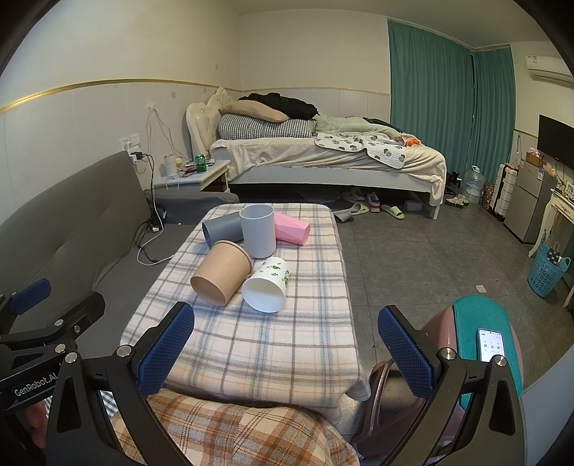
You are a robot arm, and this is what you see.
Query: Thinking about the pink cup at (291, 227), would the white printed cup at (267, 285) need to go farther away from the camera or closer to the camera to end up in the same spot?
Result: farther
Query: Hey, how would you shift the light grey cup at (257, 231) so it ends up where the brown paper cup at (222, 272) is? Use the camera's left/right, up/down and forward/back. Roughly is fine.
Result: 45 mm left, 69 mm down, 95 mm back
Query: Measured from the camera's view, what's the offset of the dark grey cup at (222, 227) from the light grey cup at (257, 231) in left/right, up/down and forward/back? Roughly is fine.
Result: 89 mm left, 11 mm up, 53 mm forward
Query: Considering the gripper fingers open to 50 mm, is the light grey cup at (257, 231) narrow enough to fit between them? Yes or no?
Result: no
